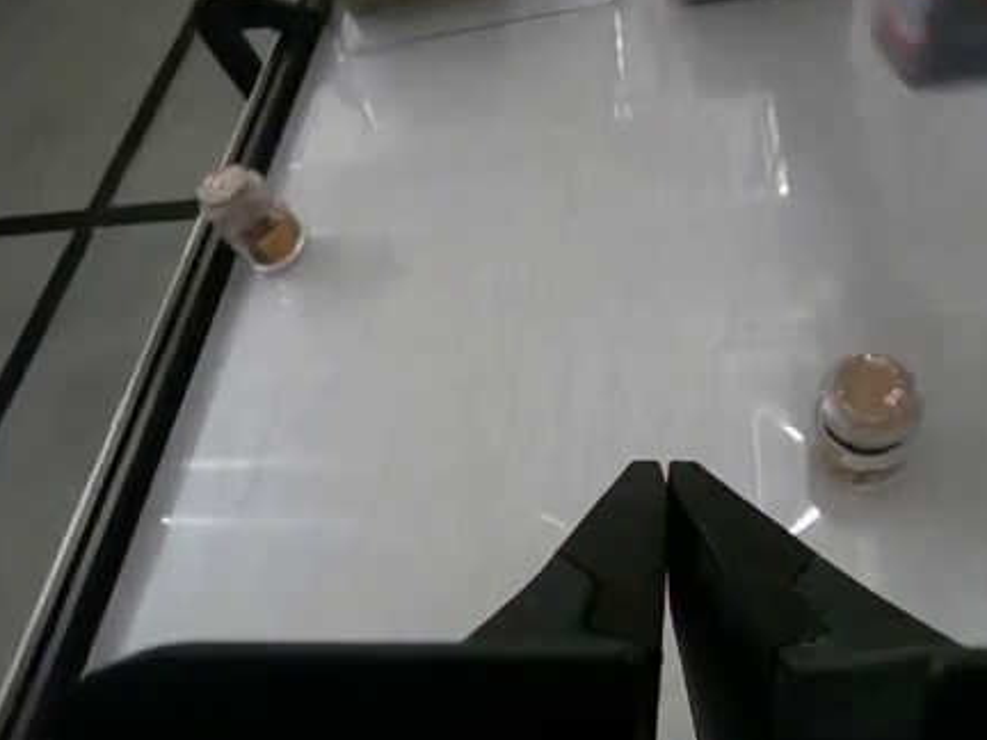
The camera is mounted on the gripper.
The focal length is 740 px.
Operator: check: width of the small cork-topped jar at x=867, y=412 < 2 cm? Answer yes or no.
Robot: No.
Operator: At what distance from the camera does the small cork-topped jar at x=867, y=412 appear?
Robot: 27.5 cm.
